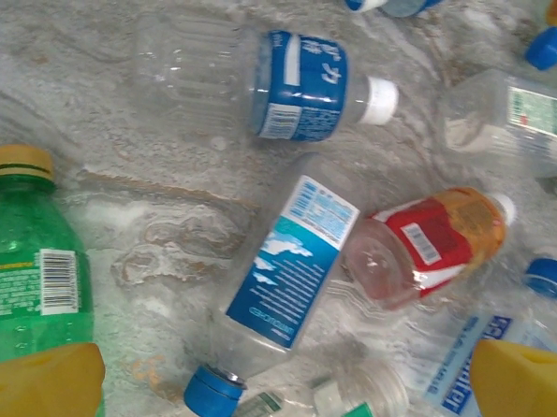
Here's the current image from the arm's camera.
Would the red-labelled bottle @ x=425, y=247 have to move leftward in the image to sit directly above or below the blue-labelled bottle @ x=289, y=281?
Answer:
Yes.
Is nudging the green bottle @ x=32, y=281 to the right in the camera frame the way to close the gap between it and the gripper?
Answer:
Yes.
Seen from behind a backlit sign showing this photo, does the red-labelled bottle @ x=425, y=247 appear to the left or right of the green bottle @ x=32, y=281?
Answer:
Left.
